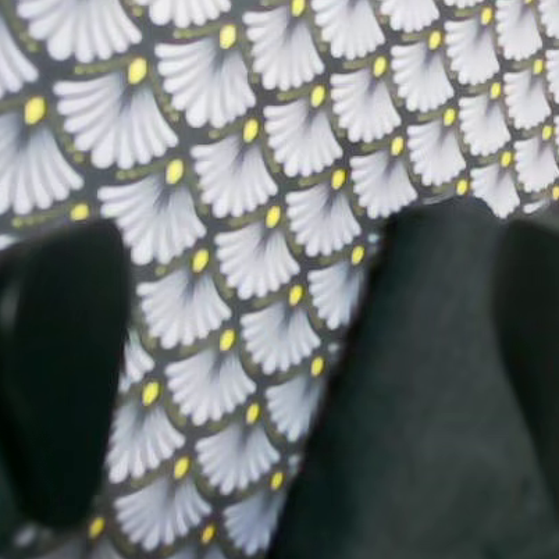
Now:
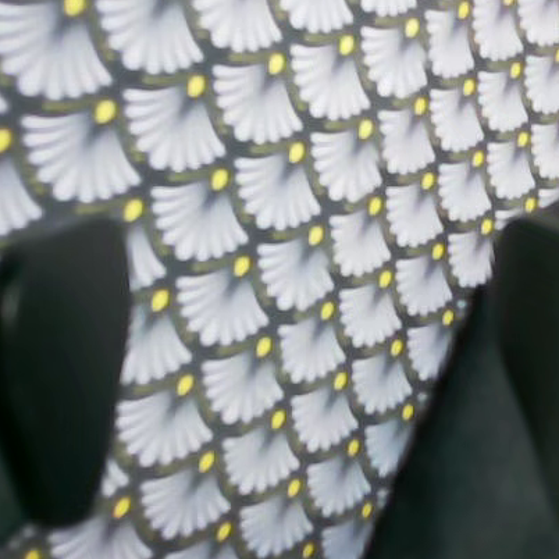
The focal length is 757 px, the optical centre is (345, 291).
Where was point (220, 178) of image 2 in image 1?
[31, 107]
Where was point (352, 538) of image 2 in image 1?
[262, 513]
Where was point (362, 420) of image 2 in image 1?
[261, 381]
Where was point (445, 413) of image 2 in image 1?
[357, 365]
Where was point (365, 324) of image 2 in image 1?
[250, 272]
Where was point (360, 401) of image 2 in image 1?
[254, 360]
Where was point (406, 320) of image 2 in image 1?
[303, 263]
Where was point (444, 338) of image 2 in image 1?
[352, 279]
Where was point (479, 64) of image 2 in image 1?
out of view
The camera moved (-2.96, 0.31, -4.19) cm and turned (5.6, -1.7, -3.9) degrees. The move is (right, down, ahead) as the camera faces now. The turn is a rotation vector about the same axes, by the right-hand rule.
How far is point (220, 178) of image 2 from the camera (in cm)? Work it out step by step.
Match in image 1: (31, 107)
Lens distortion: small
Corrected for the turn = (31, 107) rotated by (-5.6, 1.7, 3.9) degrees = (73, 166)
Shift in x = 73 - 220 = -147 px
Pixels from centre = 73 - 345 = -272 px
Depth = (focal length · move right - pixels from centre · move ahead) / shift = (757 · (-2.96) - (-272) · (-4.19)) / (-147) = (-2240.72 - 1139.68) / (-147) = -3380.4 / (-147) = 23.0 cm
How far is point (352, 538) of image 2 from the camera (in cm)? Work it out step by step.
Match in image 1: (262, 513)
Lens distortion: small
Corrected for the turn = (262, 513) rotated by (-5.6, 1.7, 3.9) degrees = (264, 589)
Shift in x = 264 - 352 = -88 px
Pixels from centre = 264 - 345 = -81 px
Depth = (focal length · move right - pixels from centre · move ahead) / shift = (757 · (-2.96) - (-81) · (-4.19)) / (-88) = (-2240.72 - 339.39) / (-88) = -2580.11 / (-88) = 29.3 cm
